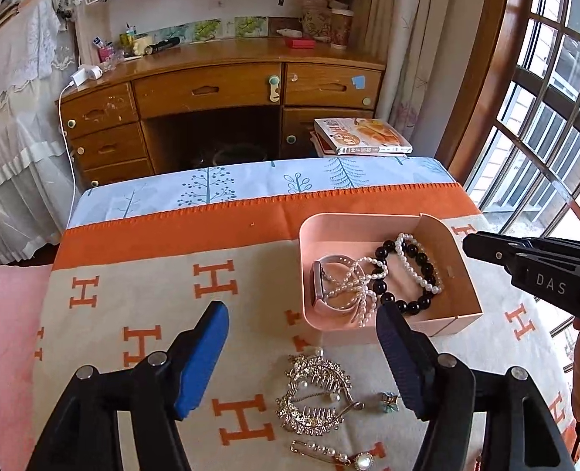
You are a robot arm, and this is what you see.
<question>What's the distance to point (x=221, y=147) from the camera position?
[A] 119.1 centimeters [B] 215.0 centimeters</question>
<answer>[A] 119.1 centimeters</answer>
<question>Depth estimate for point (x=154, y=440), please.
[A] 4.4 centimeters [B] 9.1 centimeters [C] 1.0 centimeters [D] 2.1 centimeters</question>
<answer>[A] 4.4 centimeters</answer>
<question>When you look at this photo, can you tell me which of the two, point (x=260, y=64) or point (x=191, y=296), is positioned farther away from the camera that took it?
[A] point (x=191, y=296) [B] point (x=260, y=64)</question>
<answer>[B] point (x=260, y=64)</answer>
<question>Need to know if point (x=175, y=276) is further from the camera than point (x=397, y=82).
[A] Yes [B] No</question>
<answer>[B] No</answer>
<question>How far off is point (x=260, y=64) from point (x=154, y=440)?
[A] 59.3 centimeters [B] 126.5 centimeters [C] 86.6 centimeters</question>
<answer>[C] 86.6 centimeters</answer>
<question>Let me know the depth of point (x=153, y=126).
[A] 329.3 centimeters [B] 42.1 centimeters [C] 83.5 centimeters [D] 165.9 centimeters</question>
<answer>[C] 83.5 centimeters</answer>
